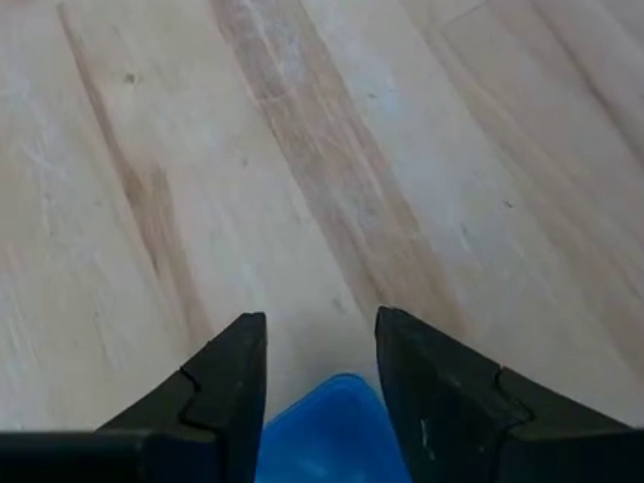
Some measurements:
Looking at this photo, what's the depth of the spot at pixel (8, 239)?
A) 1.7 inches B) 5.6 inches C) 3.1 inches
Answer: B) 5.6 inches
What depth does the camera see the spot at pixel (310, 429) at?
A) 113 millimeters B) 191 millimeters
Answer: A) 113 millimeters
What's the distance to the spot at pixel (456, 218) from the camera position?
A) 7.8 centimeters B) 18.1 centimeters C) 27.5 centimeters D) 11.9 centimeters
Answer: D) 11.9 centimeters
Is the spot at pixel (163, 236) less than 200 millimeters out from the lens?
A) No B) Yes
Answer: B) Yes
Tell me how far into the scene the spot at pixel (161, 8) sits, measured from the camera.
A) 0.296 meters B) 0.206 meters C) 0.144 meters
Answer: C) 0.144 meters
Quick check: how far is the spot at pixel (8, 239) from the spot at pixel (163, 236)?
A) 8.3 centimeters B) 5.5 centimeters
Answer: B) 5.5 centimeters
